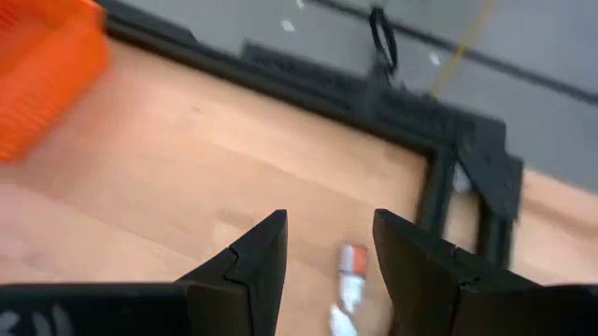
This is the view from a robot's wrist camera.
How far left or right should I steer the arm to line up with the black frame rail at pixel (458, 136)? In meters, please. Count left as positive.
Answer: -0.130
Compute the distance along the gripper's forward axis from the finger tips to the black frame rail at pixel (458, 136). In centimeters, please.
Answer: 16.6
